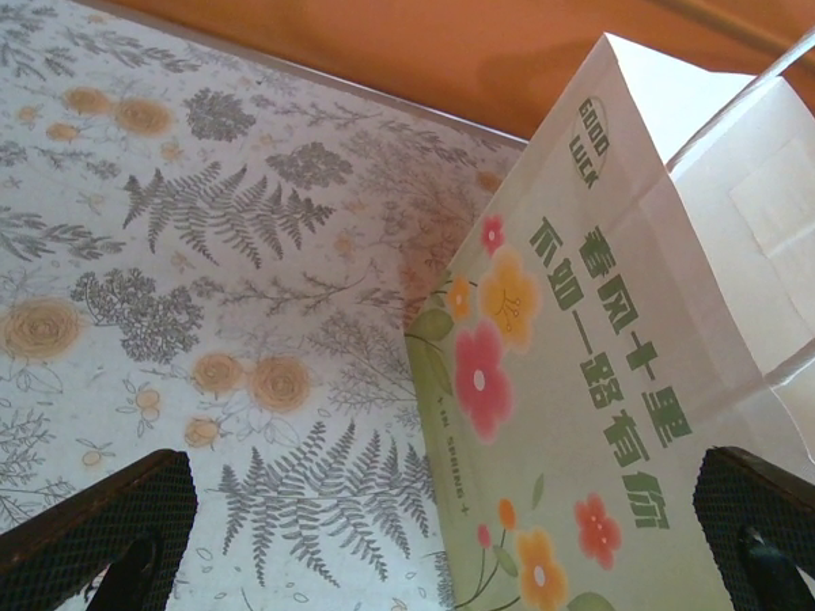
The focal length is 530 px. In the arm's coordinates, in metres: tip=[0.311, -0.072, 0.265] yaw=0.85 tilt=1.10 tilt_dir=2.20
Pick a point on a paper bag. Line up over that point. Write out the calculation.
Paper bag: pixel (584, 416)
Spot straight below the gripper: (262, 592)
Gap right in the image ≈ 0.103 m
Gap up in the image ≈ 0.057 m
Image right, in the arm's axes = (cos(yaw), sin(yaw)) = (cos(0.85), sin(0.85)) = (0.660, 0.751)
Image up, in the arm's axes = (-sin(yaw), cos(yaw)) = (-0.751, 0.660)
Move = gap right * image right + gap up * image up = 0.103 * (0.660, 0.751) + 0.057 * (-0.751, 0.660) = (0.025, 0.115) m
Target = tip + move = (0.311, -0.072) + (0.025, 0.115) = (0.336, 0.043) m
Distance to move = sqrt(0.025^2 + 0.115^2) = 0.118 m
Lined up already (within 0.02 m)? 0.118 >= 0.02, so no
